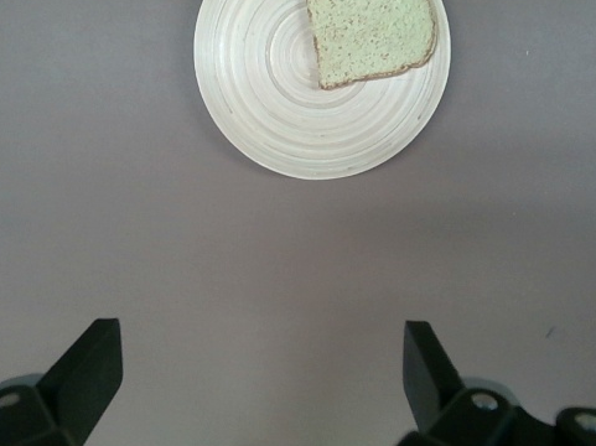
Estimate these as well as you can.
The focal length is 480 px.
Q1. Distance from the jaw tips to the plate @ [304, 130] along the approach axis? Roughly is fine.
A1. Roughly 17 in ahead of the tips.

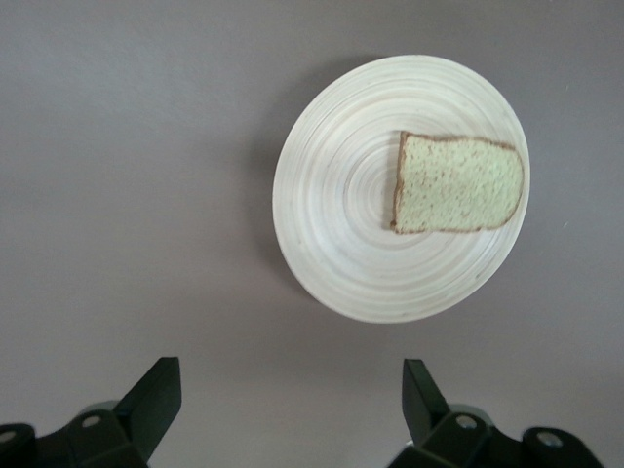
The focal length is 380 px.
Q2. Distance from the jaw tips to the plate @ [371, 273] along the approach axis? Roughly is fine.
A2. Roughly 12 in ahead of the tips.

